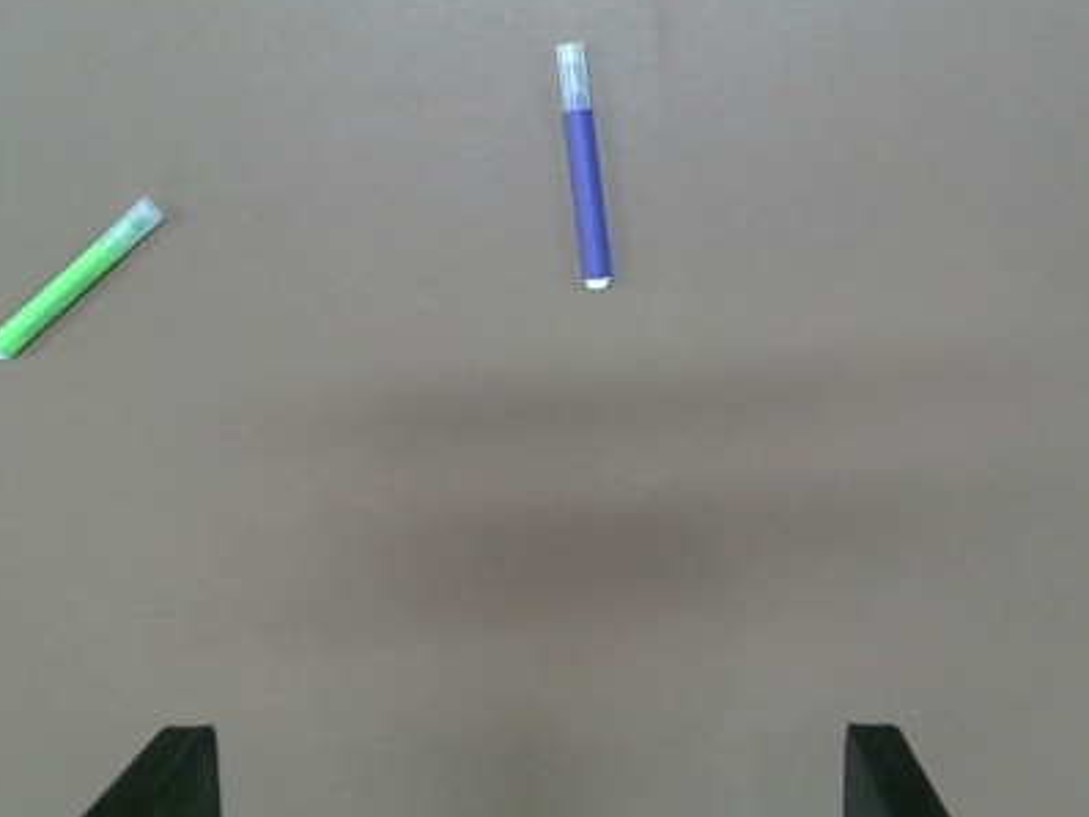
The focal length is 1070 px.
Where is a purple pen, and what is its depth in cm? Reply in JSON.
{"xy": [571, 56], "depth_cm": 56.2}
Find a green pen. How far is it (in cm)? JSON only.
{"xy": [127, 234], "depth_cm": 59.1}
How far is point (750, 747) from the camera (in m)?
0.653
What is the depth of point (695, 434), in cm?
61.0
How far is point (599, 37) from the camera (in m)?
0.563
